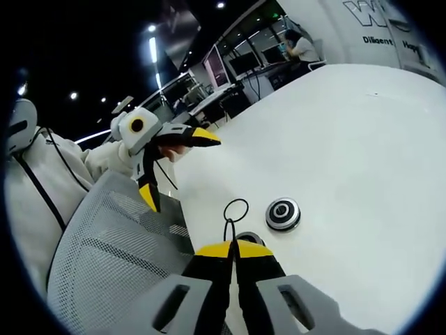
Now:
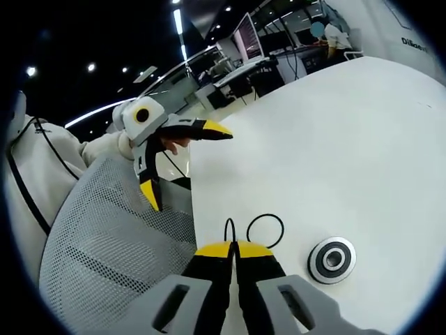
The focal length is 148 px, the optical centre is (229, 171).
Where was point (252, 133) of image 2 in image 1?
[223, 149]
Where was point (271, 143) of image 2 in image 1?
[237, 154]
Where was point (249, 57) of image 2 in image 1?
[218, 85]
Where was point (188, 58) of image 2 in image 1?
[162, 86]
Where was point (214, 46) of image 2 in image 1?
[187, 73]
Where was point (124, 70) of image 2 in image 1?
[103, 100]
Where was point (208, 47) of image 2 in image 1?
[181, 74]
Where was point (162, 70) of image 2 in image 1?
[138, 99]
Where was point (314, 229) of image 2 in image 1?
[270, 200]
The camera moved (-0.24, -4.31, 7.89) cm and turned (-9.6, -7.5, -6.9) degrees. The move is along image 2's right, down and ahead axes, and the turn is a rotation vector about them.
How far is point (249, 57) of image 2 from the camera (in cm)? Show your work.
Match in image 1: (218, 85)
Lens distortion: too large to triangulate
Depth by eye ≈ 58.5 cm
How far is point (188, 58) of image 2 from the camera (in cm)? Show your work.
Match in image 1: (162, 86)
Lens distortion: too large to triangulate
Depth by eye ≈ 382.2 cm
